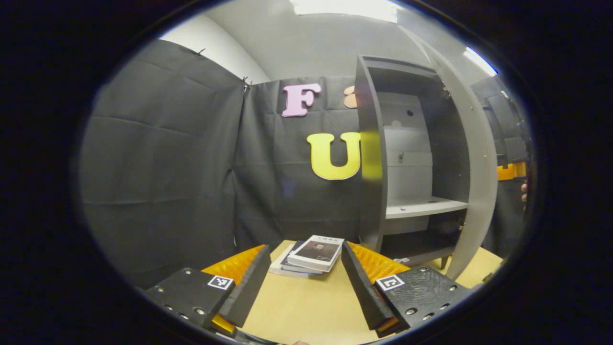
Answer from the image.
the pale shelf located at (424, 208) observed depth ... 15 inches
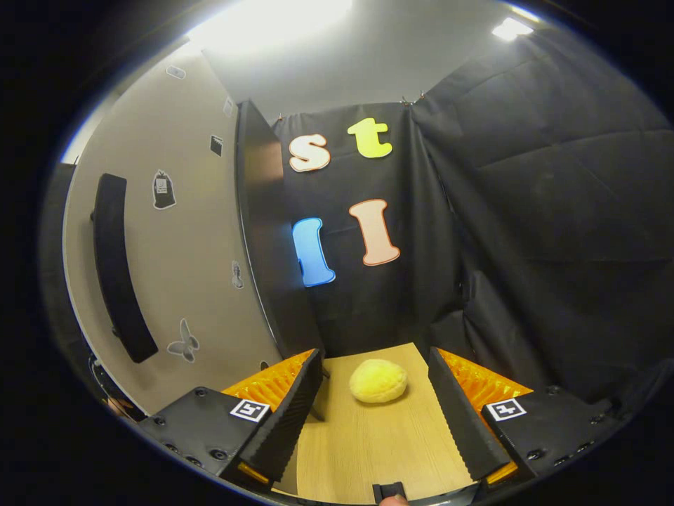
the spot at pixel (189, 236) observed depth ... 9 inches
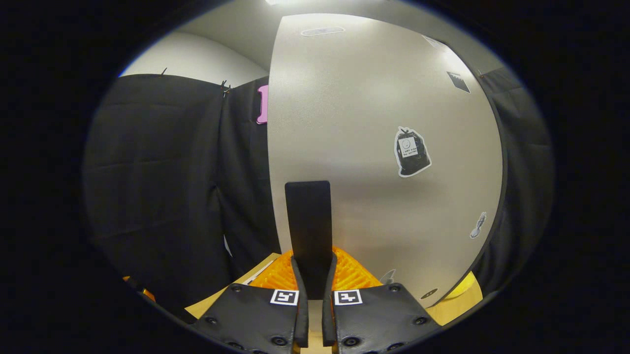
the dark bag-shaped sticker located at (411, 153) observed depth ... 5 inches
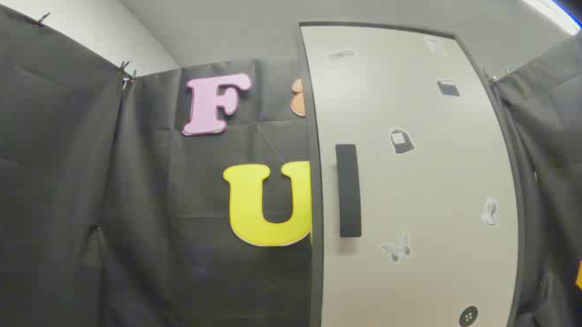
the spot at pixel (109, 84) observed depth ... 43 inches
